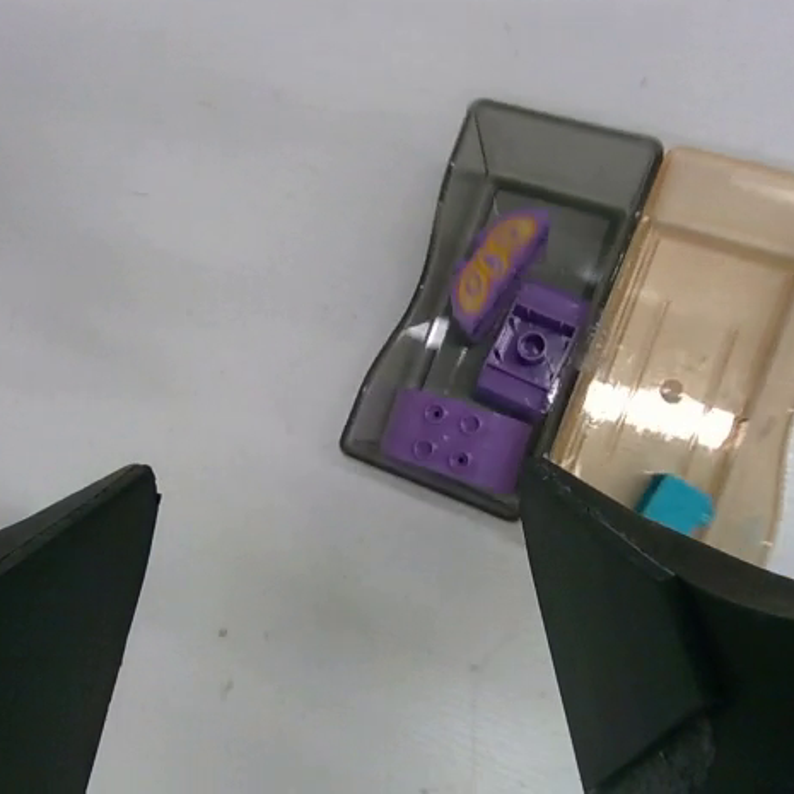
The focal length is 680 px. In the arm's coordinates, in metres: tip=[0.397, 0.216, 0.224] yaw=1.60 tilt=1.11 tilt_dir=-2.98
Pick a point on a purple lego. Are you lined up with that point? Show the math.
Purple lego: at (456, 439)
Spot straight below the gripper: (451, 509)
Offset right in the image ≈ 0.010 m
Offset up in the image ≈ 0.028 m
Image right, in the arm's axes = (cos(yaw), sin(yaw)) = (cos(1.60), sin(1.60)) = (-0.029, 1.000)
Image up, in the arm's axes = (-sin(yaw), cos(yaw)) = (-1.000, -0.029)
Move = offset right × image right + offset up × image up = 0.010 × (-0.029, 1.000) + 0.028 × (-1.000, -0.029) = (-0.028, 0.009) m
Goal = tip + move = (0.397, 0.216) + (-0.028, 0.009) = (0.369, 0.225) m
Length of the move = √((-0.028)² + 0.009²) = 0.029 m
Lined up (within 0.02 m)? 0.029 ≥ 0.02, so no
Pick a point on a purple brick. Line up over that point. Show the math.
Purple brick: at (525, 362)
Spot straight below the gripper: (451, 509)
Offset right in the image ≈ 0.040 m
Offset up in the image ≈ 0.065 m
Image right, in the arm's axes = (cos(yaw), sin(yaw)) = (cos(1.60), sin(1.60)) = (-0.029, 1.000)
Image up, in the arm's axes = (-sin(yaw), cos(yaw)) = (-1.000, -0.029)
Move = offset right × image right + offset up × image up = 0.040 × (-0.029, 1.000) + 0.065 × (-1.000, -0.029) = (-0.066, 0.038) m
Goal = tip + move = (0.397, 0.216) + (-0.066, 0.038) = (0.331, 0.254) m
Length of the move = √((-0.066)² + 0.038²) = 0.076 m
Lined up already (within 0.02 m)? 0.076 ≥ 0.02, so no
